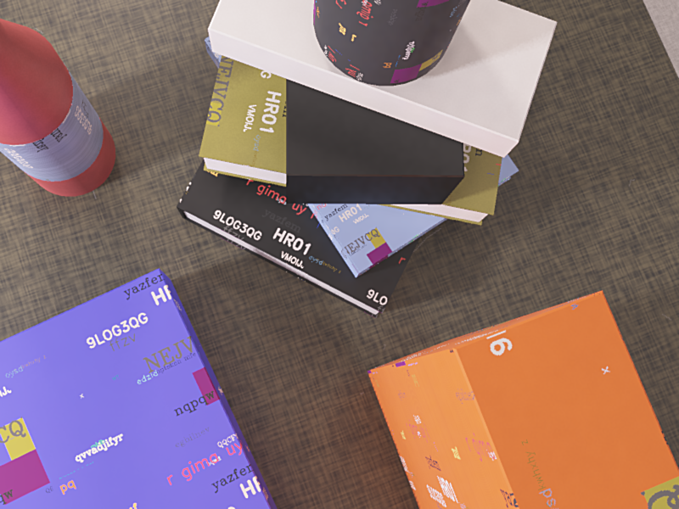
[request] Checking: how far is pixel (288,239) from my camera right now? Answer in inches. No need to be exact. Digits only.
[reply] 20
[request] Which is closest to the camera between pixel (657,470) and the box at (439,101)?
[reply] pixel (657,470)
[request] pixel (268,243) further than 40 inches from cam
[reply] no
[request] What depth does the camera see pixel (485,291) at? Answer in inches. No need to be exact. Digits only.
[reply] 22
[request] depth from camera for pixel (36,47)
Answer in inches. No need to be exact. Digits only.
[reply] 16
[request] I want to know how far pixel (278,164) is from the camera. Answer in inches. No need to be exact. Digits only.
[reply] 19
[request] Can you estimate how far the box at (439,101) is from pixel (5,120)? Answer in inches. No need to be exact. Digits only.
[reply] 9
